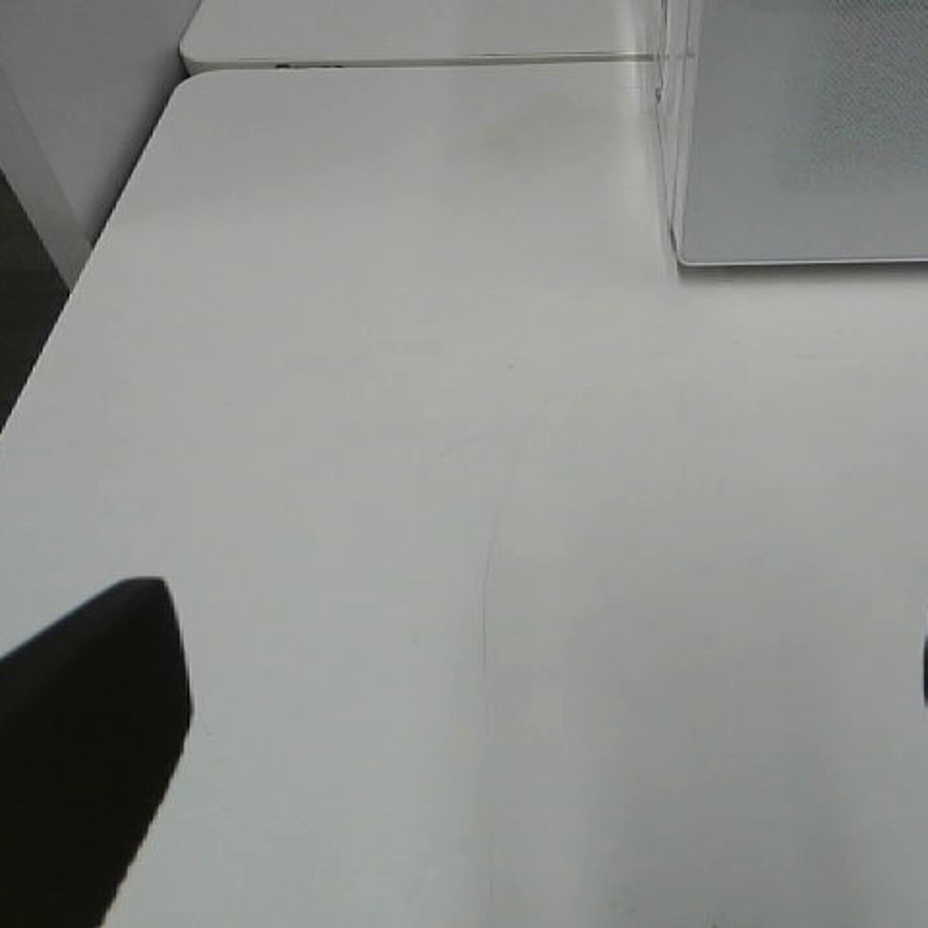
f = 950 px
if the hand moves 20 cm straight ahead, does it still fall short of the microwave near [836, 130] Yes.
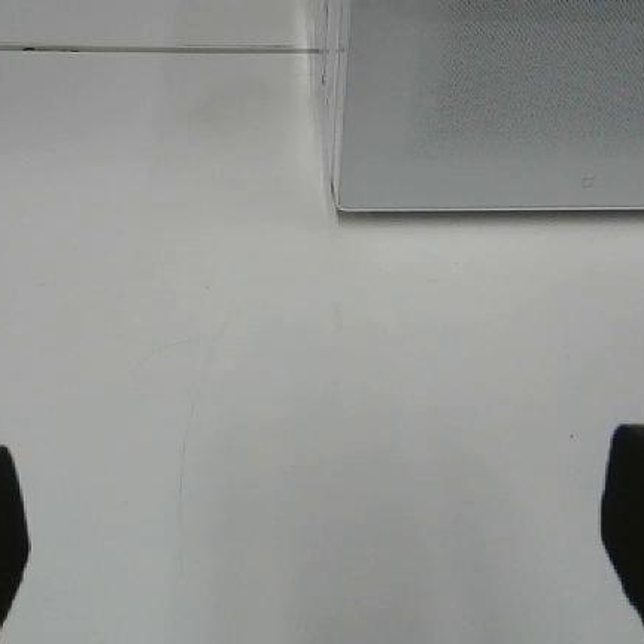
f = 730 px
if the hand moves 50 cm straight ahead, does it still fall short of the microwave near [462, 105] No.
